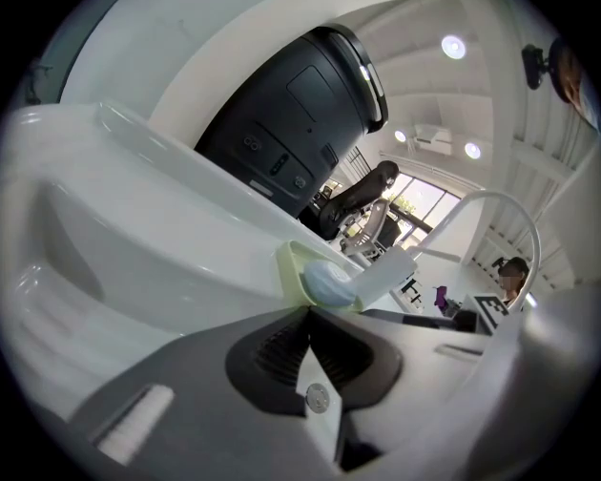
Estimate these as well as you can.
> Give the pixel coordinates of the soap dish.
290,272
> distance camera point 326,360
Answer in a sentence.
The depth is 86mm.
